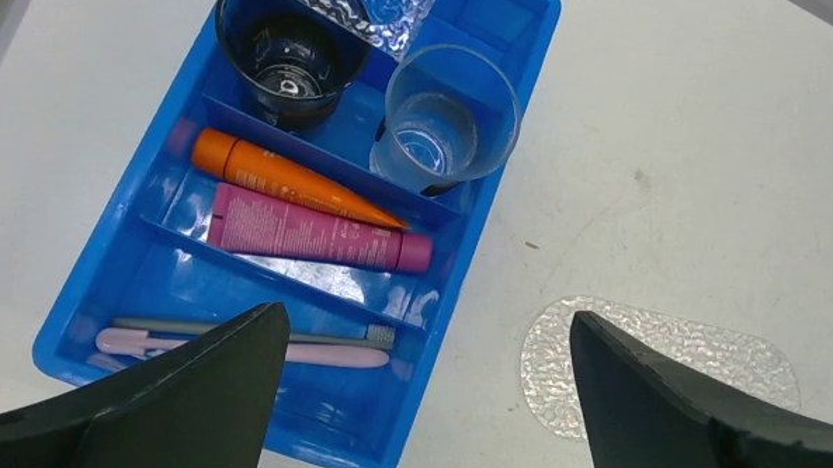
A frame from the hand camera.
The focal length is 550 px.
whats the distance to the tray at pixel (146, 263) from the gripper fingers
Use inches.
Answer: 11.2 in
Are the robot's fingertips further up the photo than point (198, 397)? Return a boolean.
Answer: True
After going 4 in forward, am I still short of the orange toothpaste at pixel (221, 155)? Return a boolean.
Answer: True
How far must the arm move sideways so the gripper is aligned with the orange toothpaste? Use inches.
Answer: Left 5.5 in
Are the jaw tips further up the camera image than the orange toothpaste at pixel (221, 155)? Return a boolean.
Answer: False
